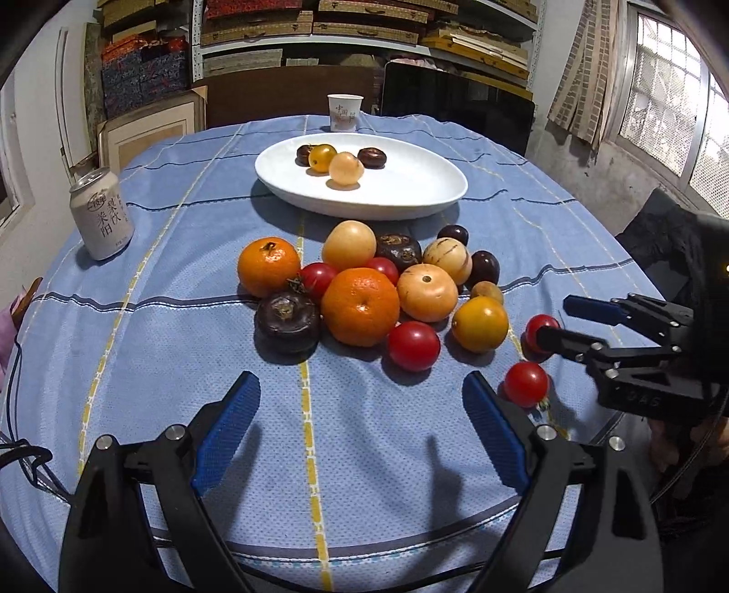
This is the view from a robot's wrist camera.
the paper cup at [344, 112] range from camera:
47.1 cm
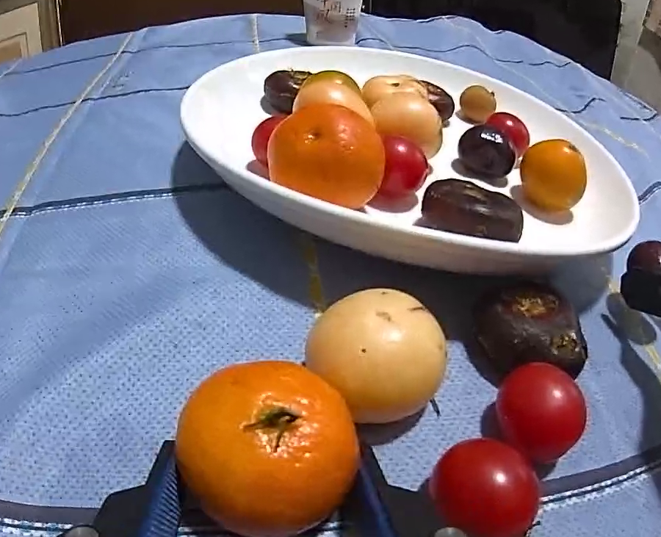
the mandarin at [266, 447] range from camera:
8.8 cm
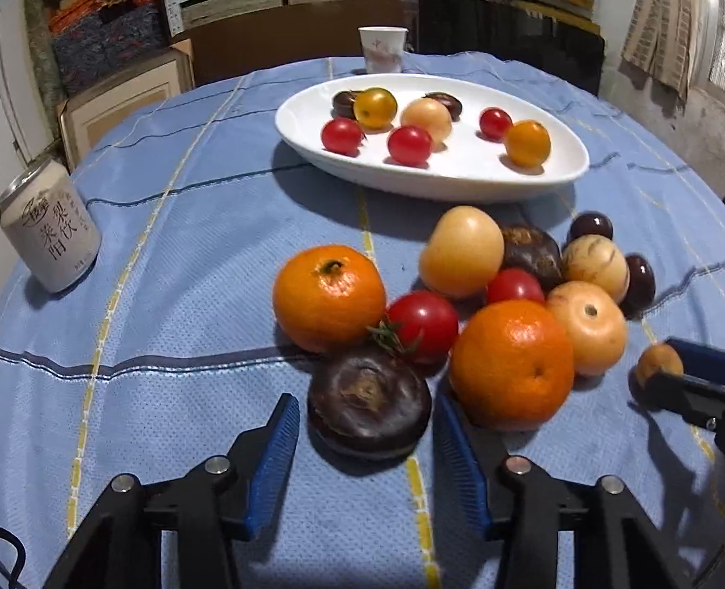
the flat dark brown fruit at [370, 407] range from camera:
10.2 cm
